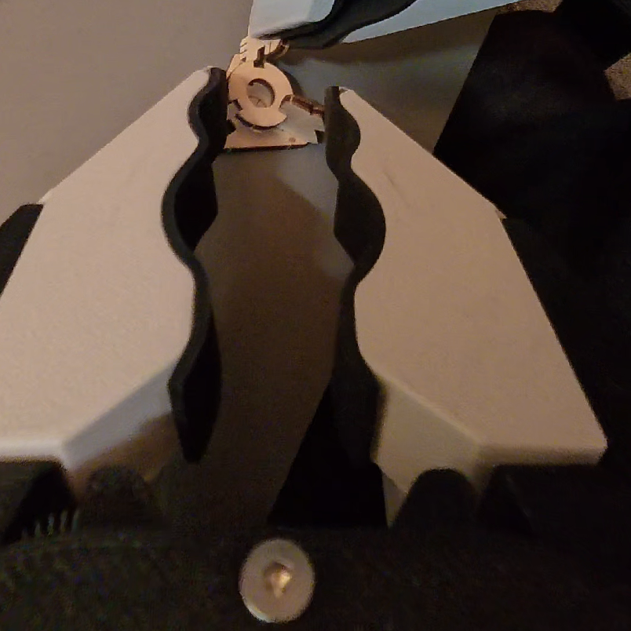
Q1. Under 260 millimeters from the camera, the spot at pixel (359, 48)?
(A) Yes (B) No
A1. A

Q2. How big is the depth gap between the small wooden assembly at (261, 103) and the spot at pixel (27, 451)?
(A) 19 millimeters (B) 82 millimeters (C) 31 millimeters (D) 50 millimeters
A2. B

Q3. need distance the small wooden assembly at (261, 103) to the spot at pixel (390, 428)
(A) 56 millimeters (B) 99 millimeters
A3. B

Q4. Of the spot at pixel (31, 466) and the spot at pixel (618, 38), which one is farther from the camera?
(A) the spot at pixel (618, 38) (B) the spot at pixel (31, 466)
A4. A

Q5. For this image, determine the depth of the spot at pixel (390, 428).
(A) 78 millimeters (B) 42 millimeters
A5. A

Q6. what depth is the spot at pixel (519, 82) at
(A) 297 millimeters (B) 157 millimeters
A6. A

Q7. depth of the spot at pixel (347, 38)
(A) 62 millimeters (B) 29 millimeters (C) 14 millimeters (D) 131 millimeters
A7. D

